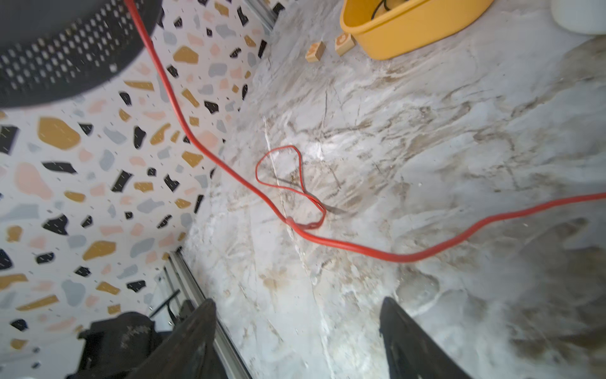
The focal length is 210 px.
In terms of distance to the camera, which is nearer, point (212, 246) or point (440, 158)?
point (440, 158)

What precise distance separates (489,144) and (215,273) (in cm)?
43.6

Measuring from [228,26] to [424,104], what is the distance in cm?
62.2

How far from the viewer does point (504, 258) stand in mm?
152

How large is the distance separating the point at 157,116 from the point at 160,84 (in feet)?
0.245

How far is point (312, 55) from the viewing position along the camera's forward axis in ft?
1.315

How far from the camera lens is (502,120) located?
0.179 meters

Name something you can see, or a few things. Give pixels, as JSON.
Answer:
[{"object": "loose red wire", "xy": [403, 258]}]

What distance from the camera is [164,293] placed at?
531 mm

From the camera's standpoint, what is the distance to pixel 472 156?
18.5 centimetres

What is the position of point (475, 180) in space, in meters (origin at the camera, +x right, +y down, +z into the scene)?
(0.149, -0.005, 0.178)

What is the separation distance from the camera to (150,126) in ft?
1.772

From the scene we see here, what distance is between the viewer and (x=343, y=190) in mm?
266

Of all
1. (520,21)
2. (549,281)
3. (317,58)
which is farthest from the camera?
(317,58)

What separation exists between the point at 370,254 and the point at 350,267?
0.026 meters

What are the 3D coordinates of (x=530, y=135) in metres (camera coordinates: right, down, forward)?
(0.179, -0.037, 0.164)

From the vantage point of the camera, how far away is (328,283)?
0.239 meters

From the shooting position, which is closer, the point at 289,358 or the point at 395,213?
the point at 395,213
